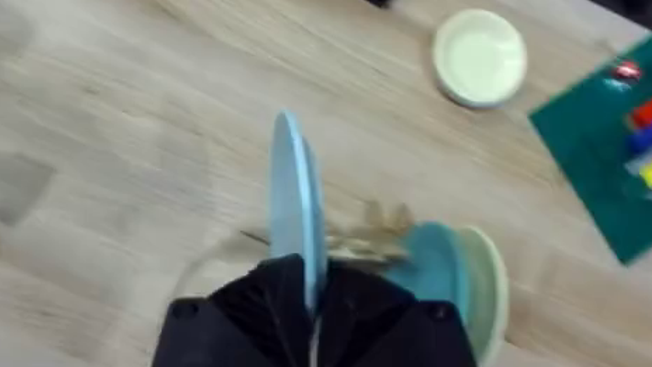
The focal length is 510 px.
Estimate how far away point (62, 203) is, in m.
0.395
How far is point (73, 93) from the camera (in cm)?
40.2
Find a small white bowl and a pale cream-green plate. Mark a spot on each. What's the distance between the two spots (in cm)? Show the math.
Small white bowl: at (481, 54), depth ≈ 43.3 cm
Pale cream-green plate: at (495, 290), depth ≈ 31.5 cm
Gap in the image plane ≈ 18.9 cm
Depth gap = 43.3 - 31.5 = 11.8 cm
Total distance = sqrt(gap in the image plane^2 + depth gap^2) = sqrt(18.9^2 + 11.8^2) = 22.3 cm
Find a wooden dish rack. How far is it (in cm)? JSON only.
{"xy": [366, 242], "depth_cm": 41.4}
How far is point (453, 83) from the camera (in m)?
0.425
